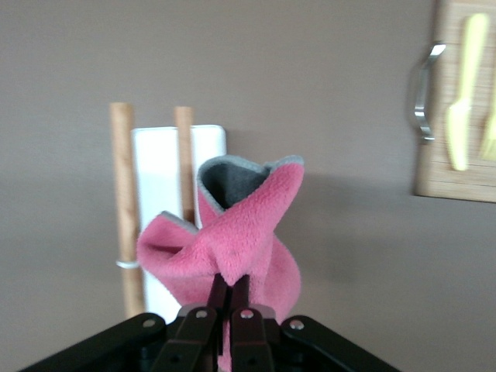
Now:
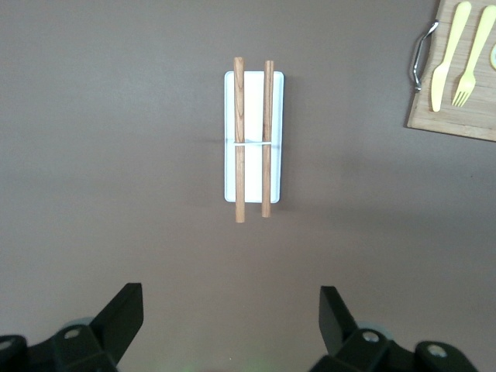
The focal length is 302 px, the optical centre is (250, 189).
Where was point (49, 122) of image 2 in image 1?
out of view
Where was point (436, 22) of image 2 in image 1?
[439, 44]
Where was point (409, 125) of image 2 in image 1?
[421, 192]
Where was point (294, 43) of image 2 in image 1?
[235, 83]
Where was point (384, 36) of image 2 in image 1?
[367, 68]
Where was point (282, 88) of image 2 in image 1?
[223, 147]
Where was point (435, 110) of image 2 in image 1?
[459, 168]
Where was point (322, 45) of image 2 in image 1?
[278, 84]
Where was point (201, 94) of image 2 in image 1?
[98, 165]
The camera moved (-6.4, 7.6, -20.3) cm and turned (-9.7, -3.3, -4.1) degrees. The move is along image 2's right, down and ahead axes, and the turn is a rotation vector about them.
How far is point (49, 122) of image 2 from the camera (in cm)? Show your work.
In image 1: out of view, so can't triangulate
Depth by eye ≈ 57.4 cm
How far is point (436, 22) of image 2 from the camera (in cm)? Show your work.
In image 1: (439, 44)
Lens distortion: small
Corrected for the turn = (439, 44) rotated by (9.7, 3.3, 4.1) degrees = (499, -16)
Shift in x = 499 - 436 = 63 px
Pixels from centre = 499 - 250 = 249 px
Depth = (focal length × move right - pixels from centre × move ahead) / shift = (302 × (-6.4) - 249 × (-20.3)) / 63 = (-1932.8 - (-5054.7)) / 63 = 3121.9 / 63 = 49.6 cm
